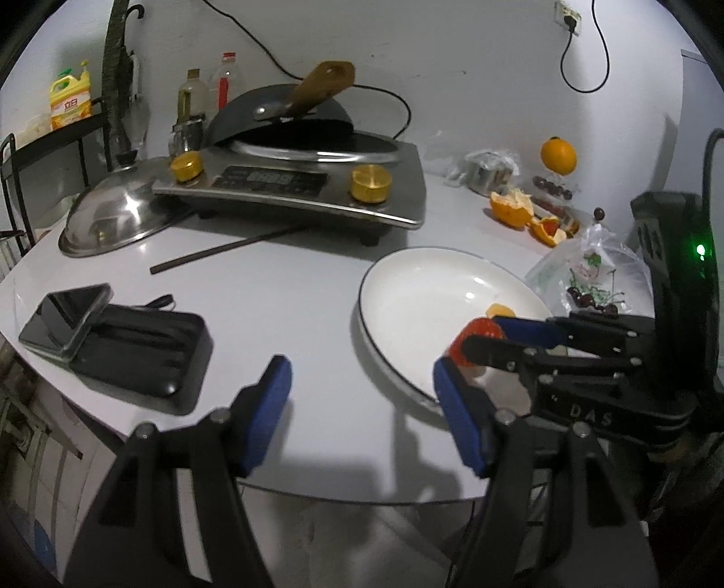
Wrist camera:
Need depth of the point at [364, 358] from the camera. about 200 millimeters
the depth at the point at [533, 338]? about 162 millimeters
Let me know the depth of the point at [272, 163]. about 288 millimeters
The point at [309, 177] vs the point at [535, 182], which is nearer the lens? the point at [309, 177]
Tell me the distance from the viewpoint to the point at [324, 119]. about 375 millimeters
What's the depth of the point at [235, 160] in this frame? about 287 millimeters
